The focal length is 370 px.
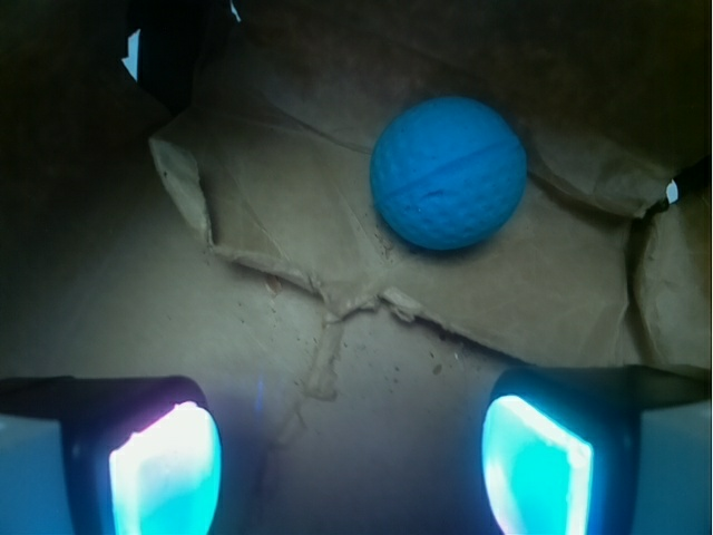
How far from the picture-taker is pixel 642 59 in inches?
3.45

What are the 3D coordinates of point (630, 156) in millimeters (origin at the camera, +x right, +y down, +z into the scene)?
(92, -37, 109)

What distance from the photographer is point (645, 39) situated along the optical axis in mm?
83

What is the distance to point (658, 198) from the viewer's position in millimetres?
108

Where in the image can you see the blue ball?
(447, 172)

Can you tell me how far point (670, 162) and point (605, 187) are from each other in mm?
20

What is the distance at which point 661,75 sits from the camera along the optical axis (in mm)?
88

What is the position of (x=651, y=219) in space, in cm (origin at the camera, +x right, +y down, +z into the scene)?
(10.0, -1.7, 11.0)

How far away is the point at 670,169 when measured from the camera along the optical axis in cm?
10.5

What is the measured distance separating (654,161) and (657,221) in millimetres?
19

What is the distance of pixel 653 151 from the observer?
0.343 ft

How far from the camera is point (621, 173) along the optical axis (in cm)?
11.1

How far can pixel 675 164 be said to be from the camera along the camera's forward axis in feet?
0.339
